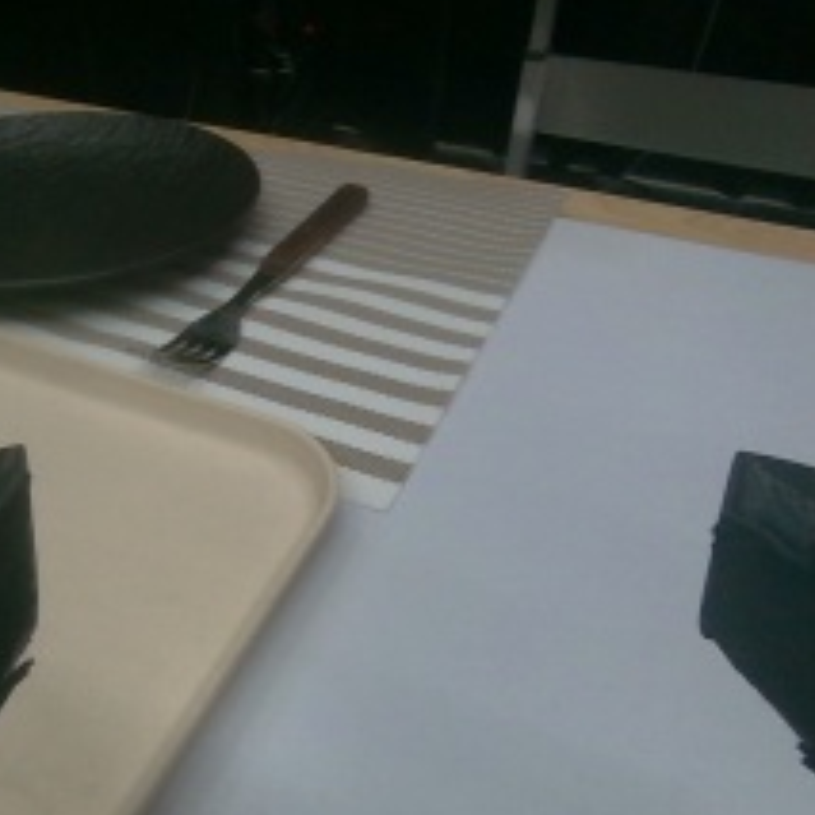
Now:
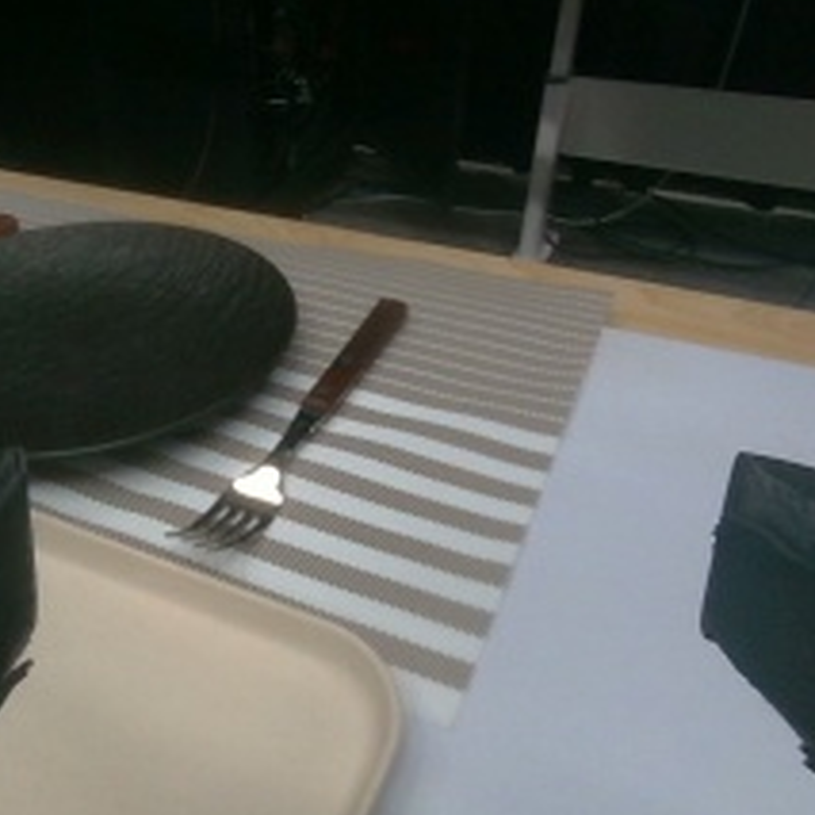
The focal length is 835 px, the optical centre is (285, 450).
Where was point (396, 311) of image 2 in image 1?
[356, 197]
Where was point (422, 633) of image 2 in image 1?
[365, 441]
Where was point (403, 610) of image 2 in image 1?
[348, 423]
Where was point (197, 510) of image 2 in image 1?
[155, 345]
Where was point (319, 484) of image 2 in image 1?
[274, 327]
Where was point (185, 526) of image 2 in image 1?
[143, 356]
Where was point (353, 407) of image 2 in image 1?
[310, 270]
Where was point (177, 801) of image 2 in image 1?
[124, 559]
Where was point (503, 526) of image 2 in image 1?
[447, 363]
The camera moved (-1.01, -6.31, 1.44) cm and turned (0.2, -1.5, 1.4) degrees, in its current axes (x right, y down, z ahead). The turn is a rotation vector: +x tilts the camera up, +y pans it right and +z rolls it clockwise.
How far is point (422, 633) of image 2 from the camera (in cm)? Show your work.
In image 1: (365, 441)
Lens distortion: small
Corrected for the turn = (365, 441) rotated by (-0.2, 1.5, -1.4) degrees = (387, 442)
Parallax in y = 442 − 633 = -191 px
Pixels from centre = 442 − 450 = -8 px
Depth = (focal length × move down − pixels from centre × move ahead) ÷ parallax = (835 × (-6.31) − (-8) × 1.44) ÷ (-191) = (-5268.85 − (-11.52)) ÷ (-191) = -5257.33 ÷ (-191) = 27.5 cm
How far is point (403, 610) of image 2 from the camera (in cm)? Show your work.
In image 1: (348, 423)
Lens distortion: small
Corrected for the turn = (348, 423) rotated by (-0.2, 1.5, -1.4) degrees = (369, 424)
Parallax in y = 424 − 610 = -186 px
Pixels from centre = 424 − 450 = -26 px
Depth = (focal length × move down − pixels from centre × move ahead) ÷ parallax = (835 × (-6.31) − (-26) × 1.44) ÷ (-186) = (-5268.85 − (-37.44)) ÷ (-186) = -5231.41 ÷ (-186) = 28.1 cm
